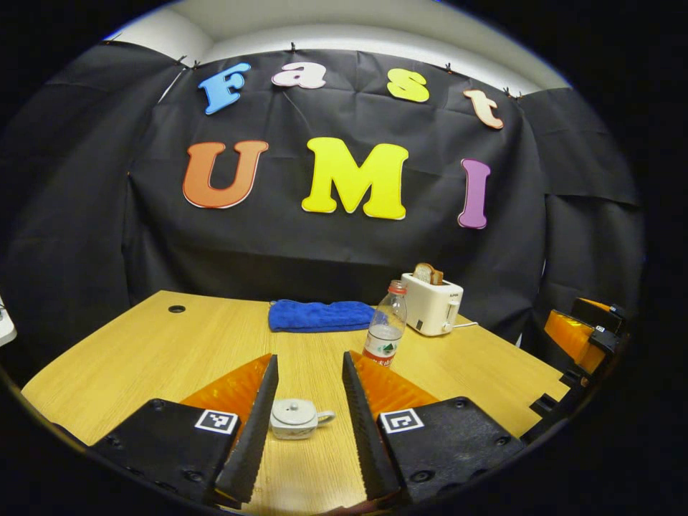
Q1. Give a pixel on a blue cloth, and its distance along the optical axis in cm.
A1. (319, 315), 59.9 cm

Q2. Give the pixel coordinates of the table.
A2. (158, 351)

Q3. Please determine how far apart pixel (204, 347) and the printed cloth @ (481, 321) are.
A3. No printed cloth in view, so I can't say.

